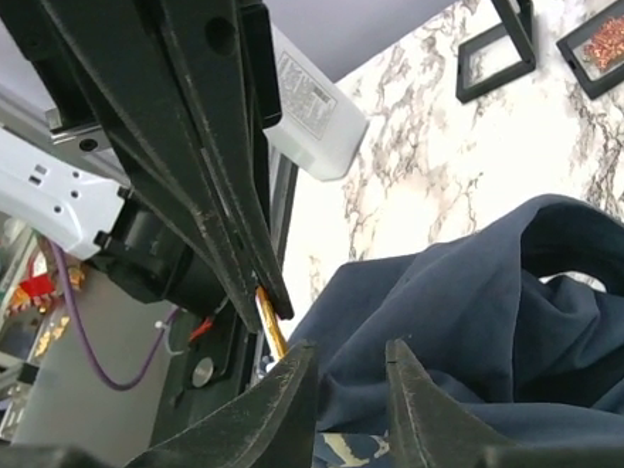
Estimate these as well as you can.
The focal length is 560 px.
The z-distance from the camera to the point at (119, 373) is 68.7 centimeters.
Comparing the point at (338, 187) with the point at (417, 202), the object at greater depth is the point at (338, 187).
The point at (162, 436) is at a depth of 54.9 centimeters.
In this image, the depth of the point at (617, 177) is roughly 33.4 centimeters.
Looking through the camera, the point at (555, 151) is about 38.2 centimeters away.
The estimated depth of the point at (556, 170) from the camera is 37.2 centimeters.
